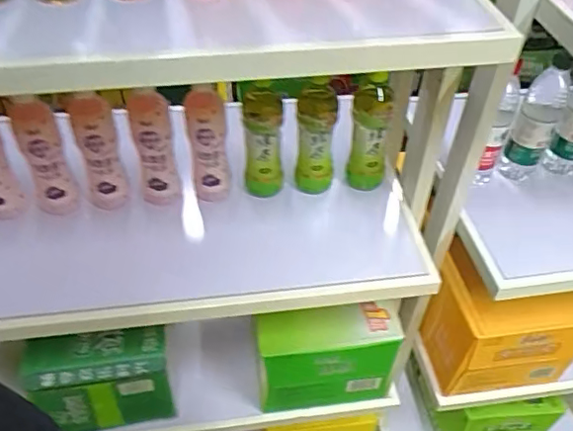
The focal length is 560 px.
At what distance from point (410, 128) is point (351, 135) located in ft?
1.066

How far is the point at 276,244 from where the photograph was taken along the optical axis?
3.164ft

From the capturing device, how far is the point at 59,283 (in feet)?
3.153

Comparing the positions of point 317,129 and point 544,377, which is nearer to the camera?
point 317,129

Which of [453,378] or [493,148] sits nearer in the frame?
[493,148]

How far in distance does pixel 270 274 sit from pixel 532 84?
53.1cm

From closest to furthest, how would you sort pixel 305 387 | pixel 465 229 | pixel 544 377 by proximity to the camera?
pixel 465 229, pixel 305 387, pixel 544 377

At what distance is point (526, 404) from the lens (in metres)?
1.269

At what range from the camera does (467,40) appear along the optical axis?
57.3cm

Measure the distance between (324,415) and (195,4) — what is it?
2.658 feet

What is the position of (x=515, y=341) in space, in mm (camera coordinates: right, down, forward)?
(402, 221, 980)

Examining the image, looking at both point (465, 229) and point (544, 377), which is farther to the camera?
point (544, 377)

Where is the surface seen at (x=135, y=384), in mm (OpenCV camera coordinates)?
(-251, 280, 928)

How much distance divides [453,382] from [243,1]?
78.8cm

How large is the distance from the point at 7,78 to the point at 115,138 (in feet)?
1.004

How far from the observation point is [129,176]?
2.924ft

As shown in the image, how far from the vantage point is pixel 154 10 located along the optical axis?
0.618 m

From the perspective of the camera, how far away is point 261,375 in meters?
0.968

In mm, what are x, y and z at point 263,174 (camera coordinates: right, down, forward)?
(-38, -68, 923)

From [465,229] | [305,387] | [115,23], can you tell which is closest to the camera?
[115,23]

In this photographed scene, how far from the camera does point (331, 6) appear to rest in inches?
25.21

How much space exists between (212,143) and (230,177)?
0.248ft

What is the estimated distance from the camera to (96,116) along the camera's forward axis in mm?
795
